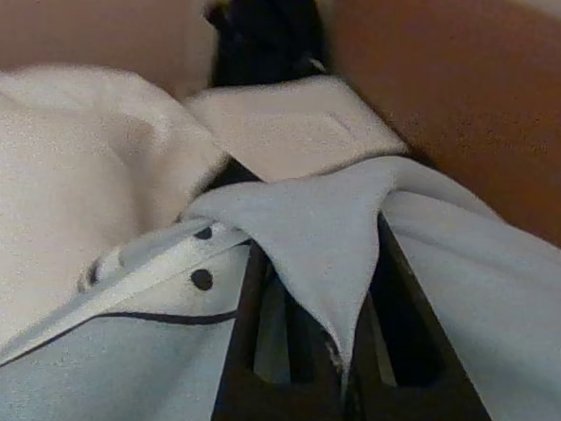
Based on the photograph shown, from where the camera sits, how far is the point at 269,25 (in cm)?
163.5

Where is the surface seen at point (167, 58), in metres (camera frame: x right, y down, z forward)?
(-0.387, -0.524, 2.122)

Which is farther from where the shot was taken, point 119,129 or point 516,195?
point 119,129

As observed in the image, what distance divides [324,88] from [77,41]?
3.150 feet

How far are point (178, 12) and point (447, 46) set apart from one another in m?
1.236

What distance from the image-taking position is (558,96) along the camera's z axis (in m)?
0.790

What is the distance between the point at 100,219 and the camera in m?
0.873

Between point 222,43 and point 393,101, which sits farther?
point 222,43

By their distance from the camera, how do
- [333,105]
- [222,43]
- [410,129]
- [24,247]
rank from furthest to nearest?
[222,43] > [333,105] > [410,129] > [24,247]

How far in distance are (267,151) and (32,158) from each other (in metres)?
0.476

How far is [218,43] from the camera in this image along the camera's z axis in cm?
176.3

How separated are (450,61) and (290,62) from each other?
680mm

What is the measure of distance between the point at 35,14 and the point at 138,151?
110.6cm

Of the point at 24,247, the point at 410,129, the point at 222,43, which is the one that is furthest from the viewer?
the point at 222,43

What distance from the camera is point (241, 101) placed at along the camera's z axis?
1467 millimetres

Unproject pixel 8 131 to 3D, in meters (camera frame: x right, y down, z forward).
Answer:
(-0.435, -0.126, 0.981)

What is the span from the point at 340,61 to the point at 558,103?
33.41 inches

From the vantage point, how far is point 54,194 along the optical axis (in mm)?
872

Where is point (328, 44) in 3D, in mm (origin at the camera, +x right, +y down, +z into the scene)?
(130, -443, 1653)

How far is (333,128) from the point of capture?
133.3 cm

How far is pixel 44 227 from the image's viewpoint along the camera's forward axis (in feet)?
2.671

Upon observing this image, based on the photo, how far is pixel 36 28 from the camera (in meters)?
1.973
